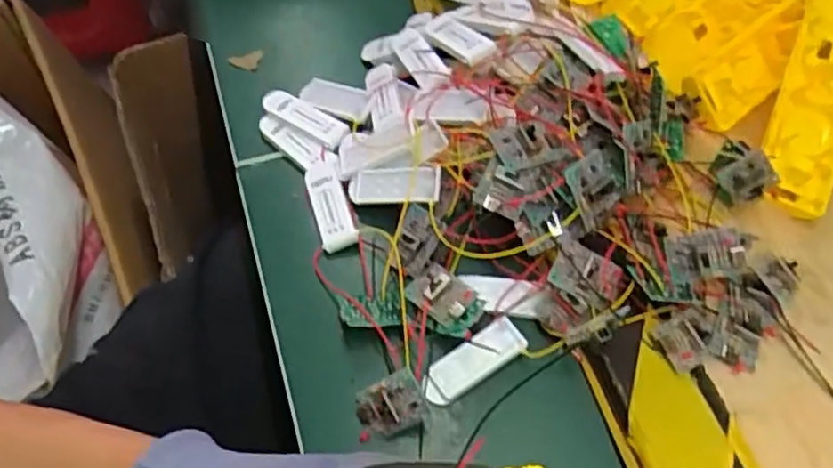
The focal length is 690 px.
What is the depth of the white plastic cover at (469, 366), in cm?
36.0
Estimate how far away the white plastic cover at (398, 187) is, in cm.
39.5
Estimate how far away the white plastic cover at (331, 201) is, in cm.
40.4
